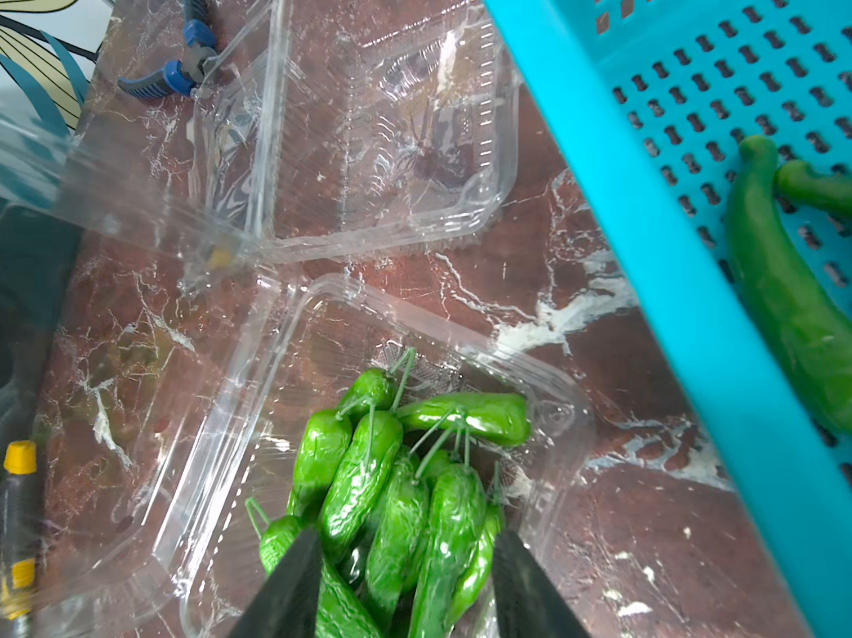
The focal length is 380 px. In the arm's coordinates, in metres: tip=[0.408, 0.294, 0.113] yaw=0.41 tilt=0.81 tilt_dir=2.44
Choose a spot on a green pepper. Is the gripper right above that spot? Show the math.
Green pepper: at (846, 383)
Going straight down, the gripper lands at: (467, 509)
Error right in the picture: about 0.116 m
Error up in the picture: about 0.042 m
Picture right, in the arm's axes = (cos(yaw), sin(yaw)) = (cos(0.41), sin(0.41)) = (0.917, 0.399)
Picture up, in the arm's axes = (-sin(yaw), cos(yaw)) = (-0.399, 0.917)
Move = error right * picture right + error up * picture up = 0.116 * (0.917, 0.399) + 0.042 * (-0.399, 0.917) = (0.090, 0.085) m
New position = tip + move = (0.408, 0.294) + (0.090, 0.085) = (0.498, 0.379) m
Length of the move = sqrt(0.090^2 + 0.085^2) = 0.124 m
Lined up (within 0.02 m)? 0.124 >= 0.02, so no
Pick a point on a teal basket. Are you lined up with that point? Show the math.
Teal basket: at (655, 80)
Going straight down, the gripper lands at: (467, 509)
Error right in the picture: about 0.087 m
Error up in the picture: about 0.174 m
Picture right, in the arm's axes = (cos(yaw), sin(yaw)) = (cos(0.41), sin(0.41)) = (0.917, 0.399)
Picture up, in the arm's axes = (-sin(yaw), cos(yaw)) = (-0.399, 0.917)
Move = error right * picture right + error up * picture up = 0.087 * (0.917, 0.399) + 0.174 * (-0.399, 0.917) = (0.010, 0.194) m
New position = tip + move = (0.408, 0.294) + (0.010, 0.194) = (0.418, 0.488) m
Length of the move = sqrt(0.010^2 + 0.194^2) = 0.194 m
Lined up (within 0.02 m)? 0.194 >= 0.02, so no
